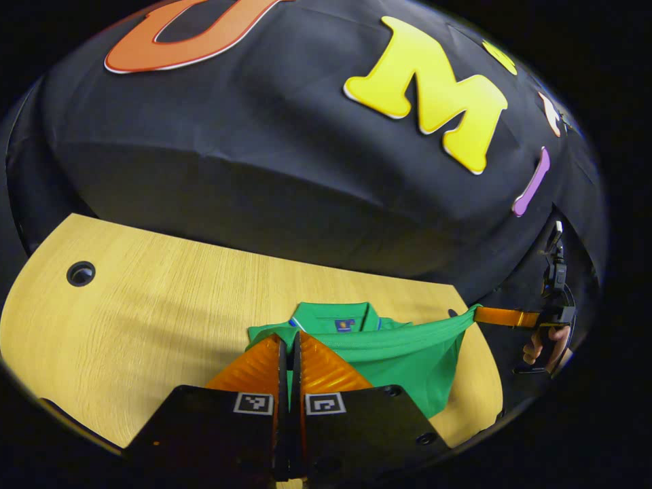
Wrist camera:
- Which is the far one, the surface at (x=264, y=94) or the surface at (x=251, y=217)?
- the surface at (x=251, y=217)
- Could you estimate how far the surface at (x=192, y=277) is from the camera?
- ~0.280 m
- Report the depth value at the surface at (x=119, y=204).
- ~0.243 m
